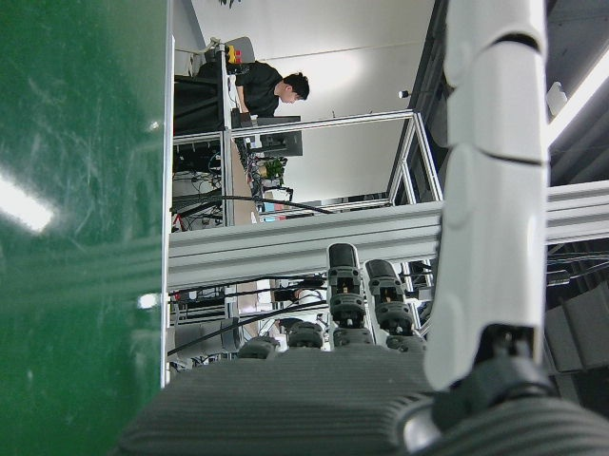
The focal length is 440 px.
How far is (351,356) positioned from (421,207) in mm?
434

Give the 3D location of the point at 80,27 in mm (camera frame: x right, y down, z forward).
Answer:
(-123, -112, 241)

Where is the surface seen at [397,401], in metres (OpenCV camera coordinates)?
(0.016, 0.030, 0.079)

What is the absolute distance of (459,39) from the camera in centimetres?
7.6

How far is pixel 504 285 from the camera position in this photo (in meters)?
0.06

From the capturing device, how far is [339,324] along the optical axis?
0.680ft

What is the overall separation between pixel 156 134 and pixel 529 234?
33.7 centimetres

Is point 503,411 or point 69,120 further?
point 69,120

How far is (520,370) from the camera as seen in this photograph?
2.43 inches

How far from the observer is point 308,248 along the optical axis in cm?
49.7

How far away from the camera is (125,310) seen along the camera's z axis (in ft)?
0.83

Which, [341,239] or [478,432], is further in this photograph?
[341,239]

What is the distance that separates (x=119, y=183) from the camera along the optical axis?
0.27 m

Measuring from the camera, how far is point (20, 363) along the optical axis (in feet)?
0.52

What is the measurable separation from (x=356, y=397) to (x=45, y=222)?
0.16 m

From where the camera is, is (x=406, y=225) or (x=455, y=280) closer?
(x=455, y=280)

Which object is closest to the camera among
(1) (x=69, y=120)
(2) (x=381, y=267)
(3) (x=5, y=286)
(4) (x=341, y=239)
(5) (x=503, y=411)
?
(5) (x=503, y=411)

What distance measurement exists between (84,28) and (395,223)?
35.8 centimetres

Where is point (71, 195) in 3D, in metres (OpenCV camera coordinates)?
(-0.110, -0.017, 0.208)

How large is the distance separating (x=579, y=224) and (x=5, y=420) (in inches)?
21.30

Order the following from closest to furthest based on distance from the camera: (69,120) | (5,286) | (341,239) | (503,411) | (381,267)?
(503,411)
(5,286)
(69,120)
(381,267)
(341,239)

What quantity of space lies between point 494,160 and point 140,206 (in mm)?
270

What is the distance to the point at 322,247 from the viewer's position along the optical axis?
49.8cm
